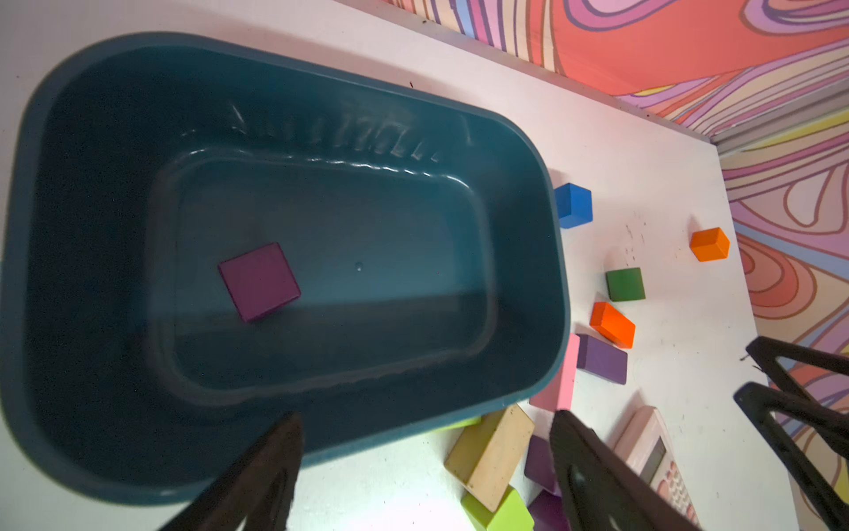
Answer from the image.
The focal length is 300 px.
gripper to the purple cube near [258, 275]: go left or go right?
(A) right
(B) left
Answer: B
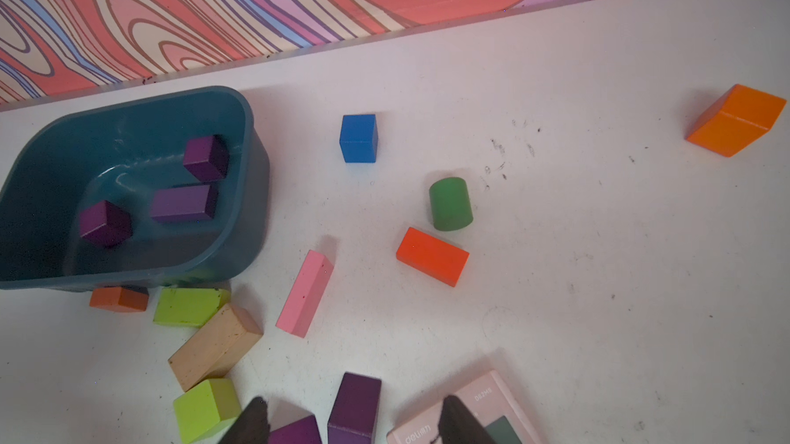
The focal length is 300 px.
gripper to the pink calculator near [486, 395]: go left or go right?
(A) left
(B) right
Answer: B
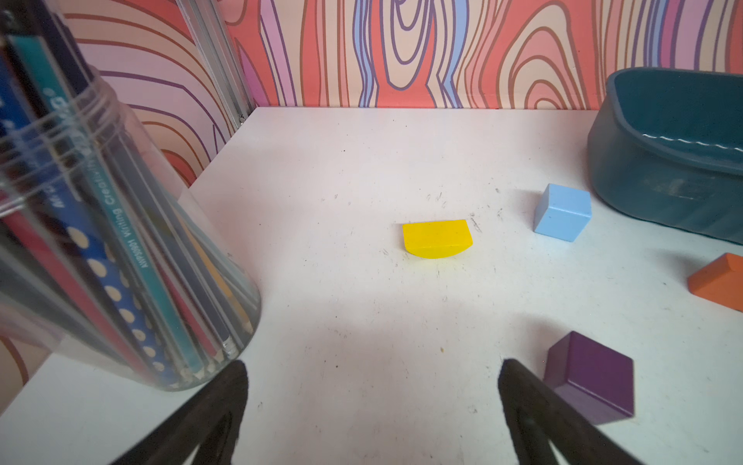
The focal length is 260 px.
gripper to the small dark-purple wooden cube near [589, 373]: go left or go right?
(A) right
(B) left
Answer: A
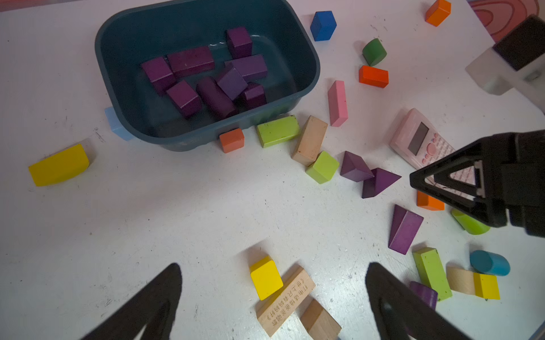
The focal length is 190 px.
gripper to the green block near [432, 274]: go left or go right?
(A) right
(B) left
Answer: A
